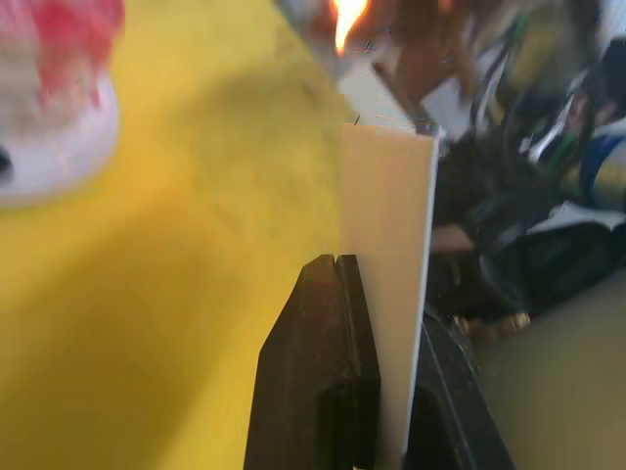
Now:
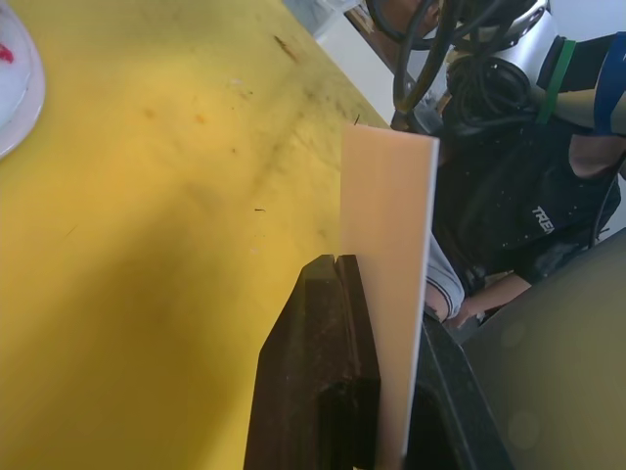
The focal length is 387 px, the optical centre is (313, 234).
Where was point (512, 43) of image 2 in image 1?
moved
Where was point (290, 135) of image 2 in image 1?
[304, 174]
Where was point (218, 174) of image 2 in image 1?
[241, 204]
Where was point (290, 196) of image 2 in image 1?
[300, 226]
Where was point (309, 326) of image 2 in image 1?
on the gripper
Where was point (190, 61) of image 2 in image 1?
[225, 106]
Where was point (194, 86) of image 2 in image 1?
[227, 128]
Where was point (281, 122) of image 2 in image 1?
[298, 161]
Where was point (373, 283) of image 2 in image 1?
on the gripper
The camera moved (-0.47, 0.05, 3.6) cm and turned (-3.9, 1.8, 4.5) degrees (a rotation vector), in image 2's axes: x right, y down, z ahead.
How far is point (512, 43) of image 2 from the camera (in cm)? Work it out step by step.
Match in image 1: it moved, so can't triangulate
Estimated depth ≈ 25.9 cm
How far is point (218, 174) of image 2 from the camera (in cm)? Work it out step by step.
Match in image 1: (241, 204)
Lens distortion: small
Without the rotation = (241, 204) rotated by (3.9, -1.8, -4.5) degrees = (225, 183)
Parallax in y = 183 - 174 = 9 px, too small to triangulate
Estimated depth ≈ 21.0 cm
